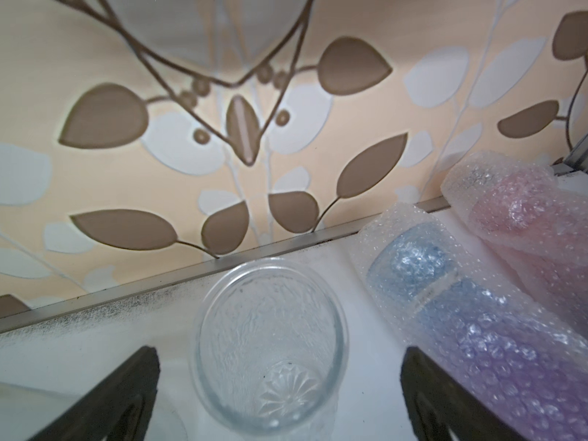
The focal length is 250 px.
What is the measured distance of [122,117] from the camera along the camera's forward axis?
0.217 m

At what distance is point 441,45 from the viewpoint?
264 mm

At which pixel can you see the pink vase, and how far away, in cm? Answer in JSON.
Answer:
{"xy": [539, 213], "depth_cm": 28.5}

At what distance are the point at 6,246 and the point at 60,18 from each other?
25.0 cm

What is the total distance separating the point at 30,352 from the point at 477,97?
24.77 inches

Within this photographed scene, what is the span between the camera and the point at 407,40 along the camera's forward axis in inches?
9.88

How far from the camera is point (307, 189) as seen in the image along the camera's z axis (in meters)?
0.343

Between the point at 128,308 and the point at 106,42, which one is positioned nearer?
the point at 106,42

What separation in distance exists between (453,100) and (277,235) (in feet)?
0.928

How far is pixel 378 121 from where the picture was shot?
11.95 inches

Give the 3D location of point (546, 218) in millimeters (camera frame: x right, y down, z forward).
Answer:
(268, -2, 280)

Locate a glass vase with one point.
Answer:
(268, 344)

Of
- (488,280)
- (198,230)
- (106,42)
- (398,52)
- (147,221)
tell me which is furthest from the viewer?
(198,230)

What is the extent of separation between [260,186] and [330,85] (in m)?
0.135

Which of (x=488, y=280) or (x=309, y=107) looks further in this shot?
(x=309, y=107)

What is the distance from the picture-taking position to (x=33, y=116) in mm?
195

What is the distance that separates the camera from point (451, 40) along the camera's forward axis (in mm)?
263

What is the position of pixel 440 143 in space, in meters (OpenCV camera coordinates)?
(0.202, -0.101, 0.356)

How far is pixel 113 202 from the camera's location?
0.877 ft

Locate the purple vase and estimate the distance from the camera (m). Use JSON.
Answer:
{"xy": [481, 324], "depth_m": 0.204}
